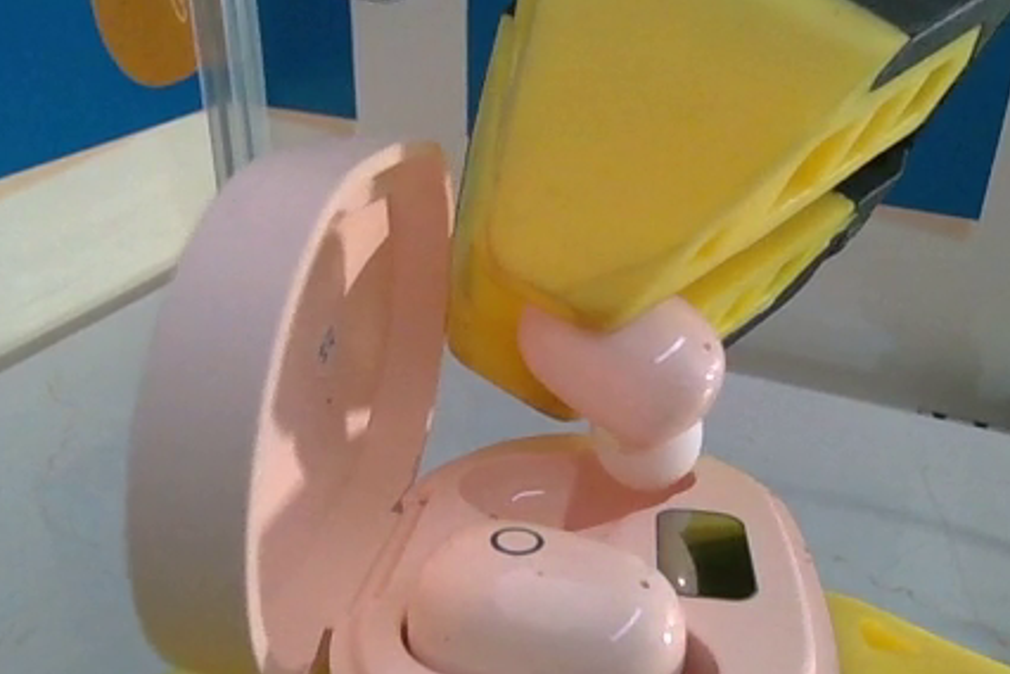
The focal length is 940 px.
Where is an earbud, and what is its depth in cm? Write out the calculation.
Pixel: (551, 615)
Opposite edges: (420, 571), (681, 665)
Apparent span = sqrt((681 - 420)^2 + (665 - 571)^2) = 277 px
Actual span: about 2.1 cm
Distance from the camera = focal length * actual span / apparent span = 940 * 2.1 / 277 = 7.1 cm
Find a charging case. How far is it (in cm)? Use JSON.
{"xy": [285, 525], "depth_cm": 7.3}
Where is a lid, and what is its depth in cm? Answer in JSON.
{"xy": [250, 421], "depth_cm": 5.7}
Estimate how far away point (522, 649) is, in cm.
6.5
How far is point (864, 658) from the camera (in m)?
0.073
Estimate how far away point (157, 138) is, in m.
0.806
